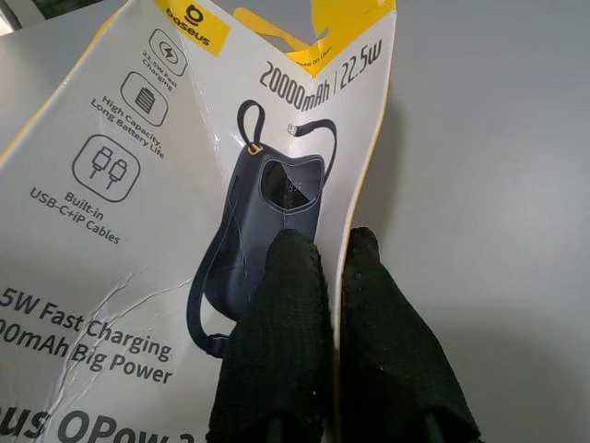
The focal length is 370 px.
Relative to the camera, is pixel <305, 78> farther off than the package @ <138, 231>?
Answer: Yes
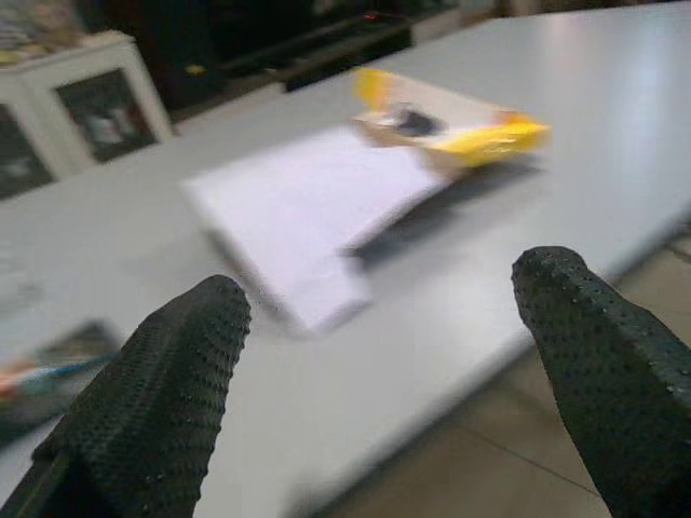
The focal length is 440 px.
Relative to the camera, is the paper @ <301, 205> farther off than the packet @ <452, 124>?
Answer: No
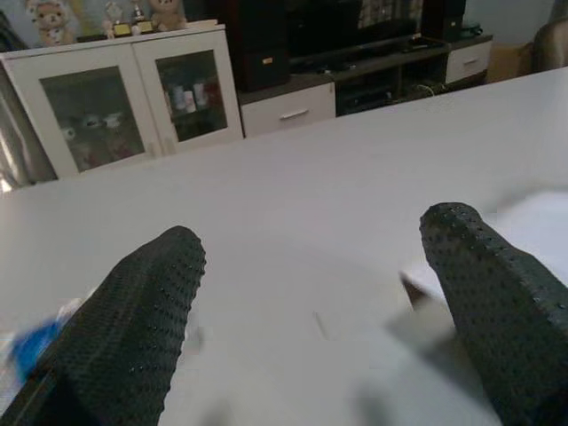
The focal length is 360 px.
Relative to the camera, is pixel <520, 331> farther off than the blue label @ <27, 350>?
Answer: No
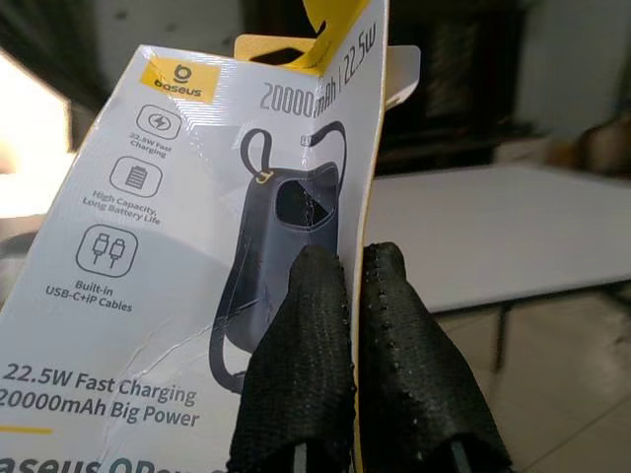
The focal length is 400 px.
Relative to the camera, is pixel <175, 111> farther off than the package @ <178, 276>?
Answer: Yes
